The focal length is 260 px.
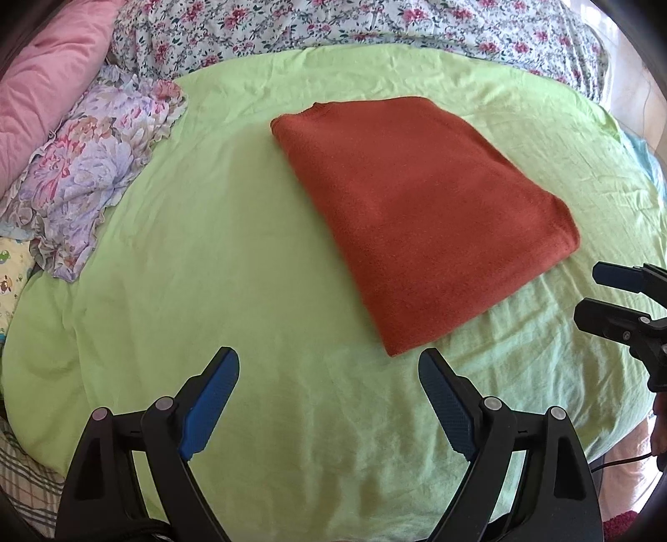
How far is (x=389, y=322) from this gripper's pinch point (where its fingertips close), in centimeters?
4.9

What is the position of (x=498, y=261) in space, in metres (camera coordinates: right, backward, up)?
(0.128, -0.163, 0.014)

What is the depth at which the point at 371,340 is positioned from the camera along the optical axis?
0.602ft

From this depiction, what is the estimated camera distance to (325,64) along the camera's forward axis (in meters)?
0.361

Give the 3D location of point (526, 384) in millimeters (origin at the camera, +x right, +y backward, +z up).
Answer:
(158, -148, -83)

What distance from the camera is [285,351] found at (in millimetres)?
186

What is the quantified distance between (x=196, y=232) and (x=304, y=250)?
129mm

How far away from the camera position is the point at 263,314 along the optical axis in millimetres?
202

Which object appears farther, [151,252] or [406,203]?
[151,252]

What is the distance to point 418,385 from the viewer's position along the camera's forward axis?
0.163 metres

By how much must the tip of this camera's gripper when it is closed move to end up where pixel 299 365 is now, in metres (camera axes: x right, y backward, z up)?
(-0.020, -0.050, -0.027)

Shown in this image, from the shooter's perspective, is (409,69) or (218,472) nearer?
(218,472)

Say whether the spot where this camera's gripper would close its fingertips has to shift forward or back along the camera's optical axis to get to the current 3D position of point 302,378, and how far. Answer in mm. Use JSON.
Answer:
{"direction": "forward", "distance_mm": 45}

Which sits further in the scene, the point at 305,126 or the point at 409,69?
the point at 409,69

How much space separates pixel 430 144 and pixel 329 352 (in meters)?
0.231

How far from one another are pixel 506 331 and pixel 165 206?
1.317ft

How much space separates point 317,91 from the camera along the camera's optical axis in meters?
0.361

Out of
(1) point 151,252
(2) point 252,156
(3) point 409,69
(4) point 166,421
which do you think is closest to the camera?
(4) point 166,421

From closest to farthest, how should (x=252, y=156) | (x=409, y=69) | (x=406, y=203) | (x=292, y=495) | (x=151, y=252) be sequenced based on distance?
(x=292, y=495), (x=406, y=203), (x=151, y=252), (x=252, y=156), (x=409, y=69)

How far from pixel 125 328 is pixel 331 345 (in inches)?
8.48

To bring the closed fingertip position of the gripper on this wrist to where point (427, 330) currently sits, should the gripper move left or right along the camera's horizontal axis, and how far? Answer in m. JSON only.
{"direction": "right", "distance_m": 0.062}

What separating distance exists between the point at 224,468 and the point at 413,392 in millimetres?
152

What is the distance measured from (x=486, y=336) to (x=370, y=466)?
130 mm

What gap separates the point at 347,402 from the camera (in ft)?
0.538

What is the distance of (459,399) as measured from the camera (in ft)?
0.247

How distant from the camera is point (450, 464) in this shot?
133 mm

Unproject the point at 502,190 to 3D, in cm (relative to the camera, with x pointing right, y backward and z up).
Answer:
(16.7, -19.5, 8.6)
